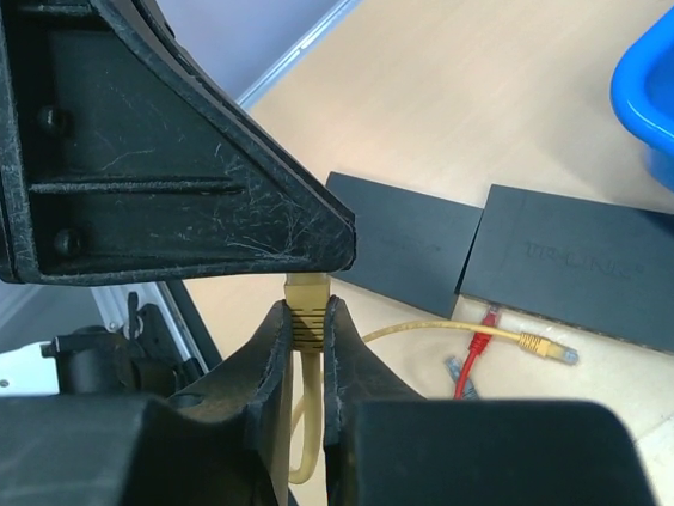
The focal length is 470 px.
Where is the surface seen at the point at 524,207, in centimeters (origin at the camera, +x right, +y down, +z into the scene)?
(15.5, -3.8, 39.4)

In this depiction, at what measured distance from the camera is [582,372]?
1.210 ft

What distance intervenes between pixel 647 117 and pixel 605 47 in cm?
18.8

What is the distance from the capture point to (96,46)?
0.344 feet

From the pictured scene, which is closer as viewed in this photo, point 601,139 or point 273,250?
point 273,250

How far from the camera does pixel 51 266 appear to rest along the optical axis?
11.1 centimetres

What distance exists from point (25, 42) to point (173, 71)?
3.2 centimetres

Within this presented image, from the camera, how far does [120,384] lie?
40.6 cm

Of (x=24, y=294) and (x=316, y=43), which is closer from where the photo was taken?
(x=316, y=43)

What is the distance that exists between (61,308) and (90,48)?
621 mm

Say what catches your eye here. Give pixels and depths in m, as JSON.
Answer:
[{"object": "yellow plug", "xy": [308, 286], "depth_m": 0.136}]

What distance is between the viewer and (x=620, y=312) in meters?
0.347

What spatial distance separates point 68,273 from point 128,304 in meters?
0.488

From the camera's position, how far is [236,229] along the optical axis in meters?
0.120

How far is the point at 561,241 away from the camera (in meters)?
0.376

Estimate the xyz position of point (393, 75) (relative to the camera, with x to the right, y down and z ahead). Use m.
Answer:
(0.061, -0.189, 0.504)

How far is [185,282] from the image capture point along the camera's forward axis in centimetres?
54.8

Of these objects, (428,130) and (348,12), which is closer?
(428,130)
